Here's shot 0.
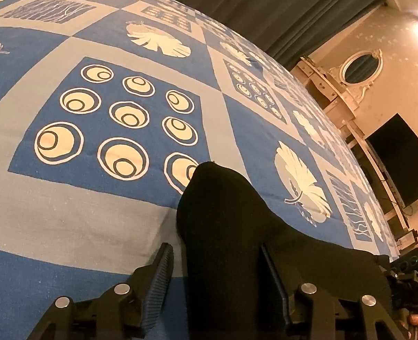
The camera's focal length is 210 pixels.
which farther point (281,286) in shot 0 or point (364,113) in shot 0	Point (364,113) in shot 0.
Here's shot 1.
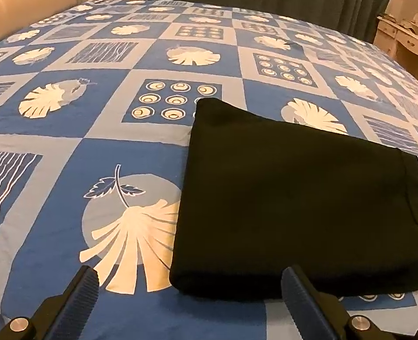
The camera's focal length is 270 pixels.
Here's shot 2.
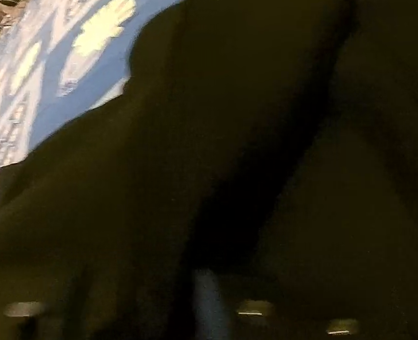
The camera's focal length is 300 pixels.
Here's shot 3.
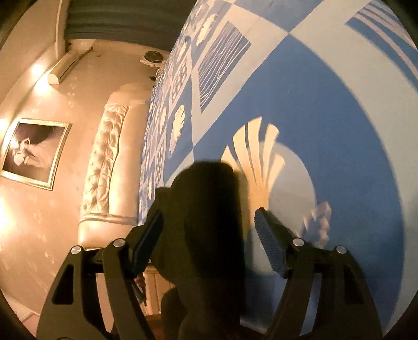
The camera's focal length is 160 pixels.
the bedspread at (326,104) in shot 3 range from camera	8cm.
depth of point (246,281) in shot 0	9cm.
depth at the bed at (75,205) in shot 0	9cm.
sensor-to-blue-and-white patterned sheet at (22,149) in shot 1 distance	30cm.
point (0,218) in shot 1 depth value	22cm.
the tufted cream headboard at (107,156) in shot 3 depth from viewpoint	129cm.
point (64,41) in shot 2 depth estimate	36cm.
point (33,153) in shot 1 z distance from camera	30cm.
